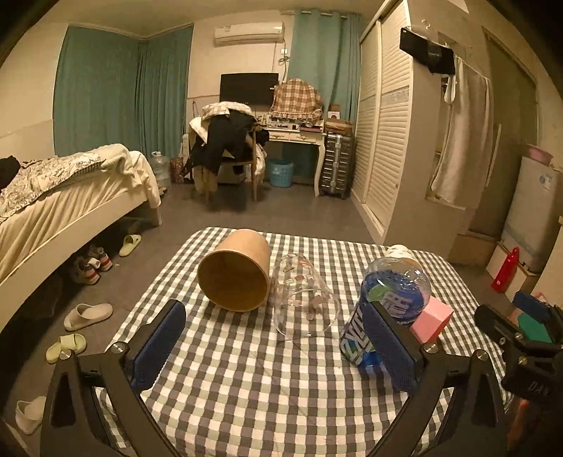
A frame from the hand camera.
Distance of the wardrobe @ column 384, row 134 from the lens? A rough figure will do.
1.5 m.
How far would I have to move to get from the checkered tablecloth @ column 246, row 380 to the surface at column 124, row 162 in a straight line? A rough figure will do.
1.4 m.
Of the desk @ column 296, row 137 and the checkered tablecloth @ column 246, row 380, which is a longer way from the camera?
The desk.
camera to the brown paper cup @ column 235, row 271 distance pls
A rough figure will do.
0.3 m.
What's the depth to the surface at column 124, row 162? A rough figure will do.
1.0 m.
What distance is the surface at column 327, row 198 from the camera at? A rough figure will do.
2.3 m.
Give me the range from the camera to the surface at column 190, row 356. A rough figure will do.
0.2 m.
